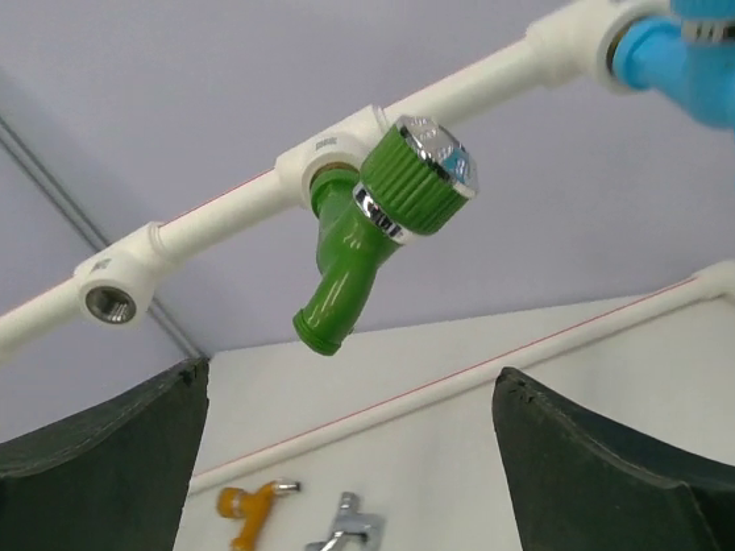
gripper to the green faucet at x=416, y=178: go left or go right? Answer: right
Looking at this frame, how far are the fingertips from the silver faucet at x=349, y=523 in cm? Answer: 44.2cm
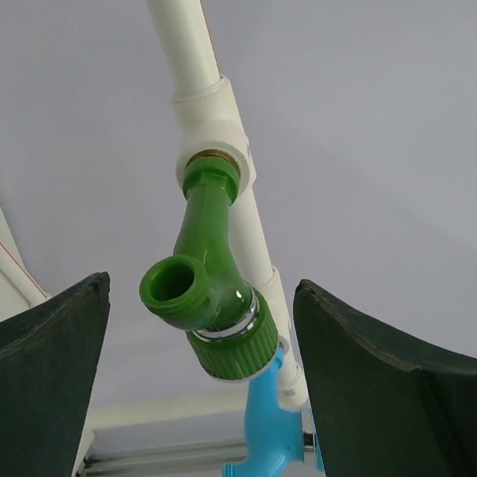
Looking at this frame, how far are the fingertips from the green faucet at x=195, y=288 in cm? Answer: 2.8cm
